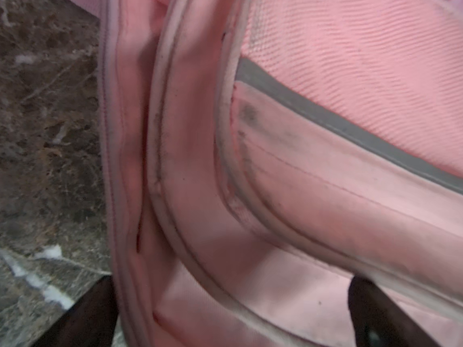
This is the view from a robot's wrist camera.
Question: To push the bag at pixel x=364, y=78 off the nearer of the photo's left and right edges, which side of it do I poke, right or left?
Answer: left

Question: To retreat from the bag at pixel x=364, y=78, should a gripper at the image's centre head left or right in the picture?
Answer: left

